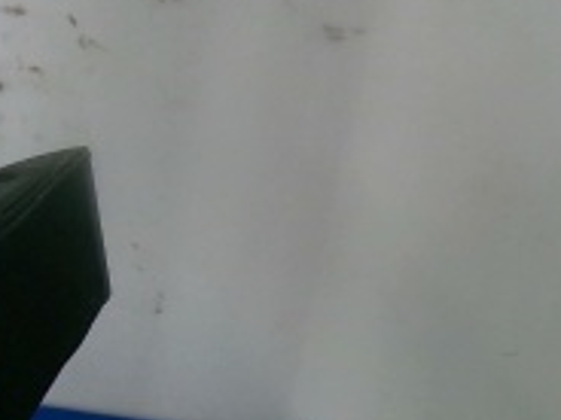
- the spot at pixel 516,363 depth (from camera): 29.9 centimetres
- the sheet seen at 400,86 depth (from camera): 26.2 centimetres
- the spot at pixel 385,35 depth (from camera): 25.6 centimetres
- the spot at pixel 282,132 depth (from camera): 27.3 centimetres
- the spot at pixel 10,95 depth (from camera): 27.9 centimetres
- the spot at pixel 150,269 depth (from camera): 30.0 centimetres
- range to the spot at pixel 346,226: 28.5 centimetres
